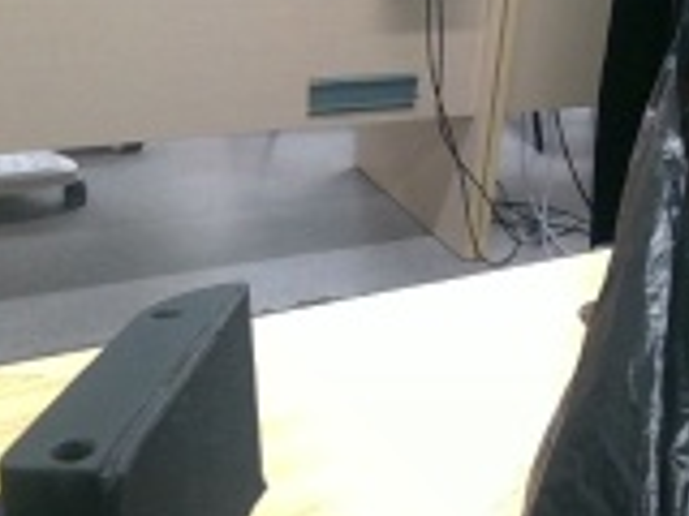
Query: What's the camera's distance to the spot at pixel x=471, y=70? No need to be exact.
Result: Approx. 1.8 meters
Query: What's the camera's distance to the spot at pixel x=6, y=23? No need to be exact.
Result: Approx. 1.4 meters
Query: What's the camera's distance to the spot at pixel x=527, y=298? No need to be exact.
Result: Approx. 0.6 meters
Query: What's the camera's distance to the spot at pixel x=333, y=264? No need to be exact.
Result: Approx. 1.9 meters
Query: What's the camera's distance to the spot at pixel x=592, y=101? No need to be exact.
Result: Approx. 1.9 meters
